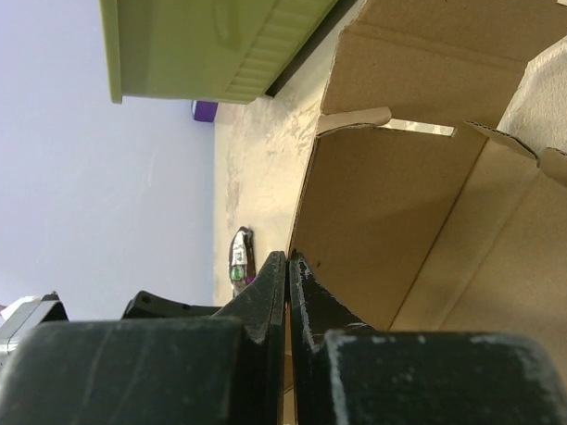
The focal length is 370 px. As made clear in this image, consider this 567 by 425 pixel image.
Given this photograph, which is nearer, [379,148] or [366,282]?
[379,148]

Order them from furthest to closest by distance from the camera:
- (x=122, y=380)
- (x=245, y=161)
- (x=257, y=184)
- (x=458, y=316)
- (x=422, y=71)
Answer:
(x=245, y=161)
(x=257, y=184)
(x=458, y=316)
(x=422, y=71)
(x=122, y=380)

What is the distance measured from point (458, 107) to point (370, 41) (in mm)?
49

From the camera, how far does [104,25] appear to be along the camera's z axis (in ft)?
0.794

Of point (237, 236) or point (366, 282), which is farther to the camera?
point (237, 236)

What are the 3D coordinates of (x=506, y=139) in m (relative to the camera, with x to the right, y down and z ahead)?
(0.087, -0.029, 0.139)

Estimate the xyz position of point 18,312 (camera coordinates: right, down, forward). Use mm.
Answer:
(-165, 62, 226)

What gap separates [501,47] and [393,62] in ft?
0.136

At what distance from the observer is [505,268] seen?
14.3 centimetres

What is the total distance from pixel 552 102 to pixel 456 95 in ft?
0.122

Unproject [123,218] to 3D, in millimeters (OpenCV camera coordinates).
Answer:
(-294, 10, 674)

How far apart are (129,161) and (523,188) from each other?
2.216 feet

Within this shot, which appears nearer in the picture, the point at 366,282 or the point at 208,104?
the point at 366,282

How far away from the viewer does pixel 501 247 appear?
14.5cm

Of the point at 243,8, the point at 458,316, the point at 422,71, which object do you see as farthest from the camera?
the point at 243,8

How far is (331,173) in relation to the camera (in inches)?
5.30

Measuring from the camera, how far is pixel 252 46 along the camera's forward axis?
0.299m

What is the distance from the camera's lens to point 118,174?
67.7cm

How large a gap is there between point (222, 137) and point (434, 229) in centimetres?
53.3

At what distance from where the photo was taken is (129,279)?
2.193 ft

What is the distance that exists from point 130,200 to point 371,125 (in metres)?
0.640

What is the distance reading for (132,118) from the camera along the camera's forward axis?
0.697 meters

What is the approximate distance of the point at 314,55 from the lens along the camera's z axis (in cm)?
32.5
